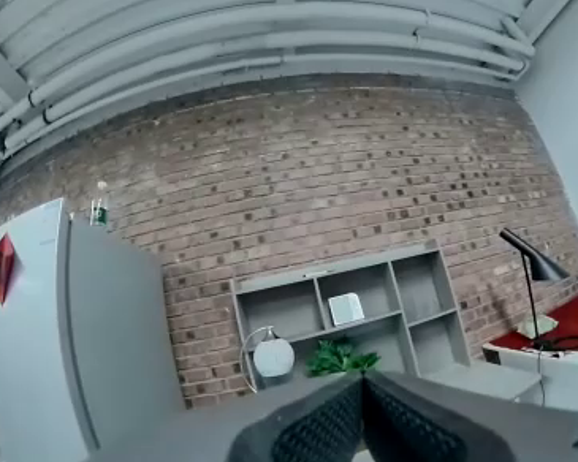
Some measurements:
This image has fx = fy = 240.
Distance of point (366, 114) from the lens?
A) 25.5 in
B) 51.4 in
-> B
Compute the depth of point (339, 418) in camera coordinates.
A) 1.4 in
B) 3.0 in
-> B
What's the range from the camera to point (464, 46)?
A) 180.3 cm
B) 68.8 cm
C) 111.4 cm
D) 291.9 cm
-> C
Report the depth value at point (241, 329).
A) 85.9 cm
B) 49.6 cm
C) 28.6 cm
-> A
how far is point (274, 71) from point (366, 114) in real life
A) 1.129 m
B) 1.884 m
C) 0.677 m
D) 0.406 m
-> C
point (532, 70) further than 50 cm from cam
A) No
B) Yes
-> B
